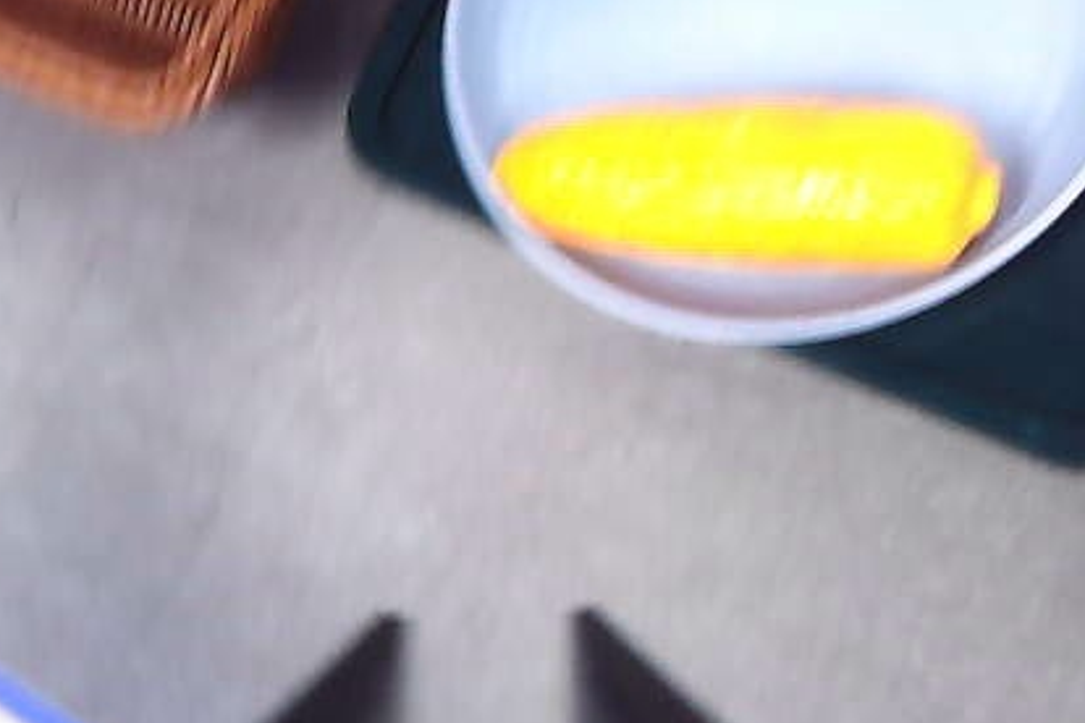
Q1. Is the corn too broad to fit between fingers with a 2 cm opening?
A1. Yep.

Q2. Given the black tray located at column 1070, row 354, is the corn down or up from it in the picture?
A2. up

Q3. For the black tray located at column 1070, row 354 to end up at the corn, does it shift right or left?
A3. left

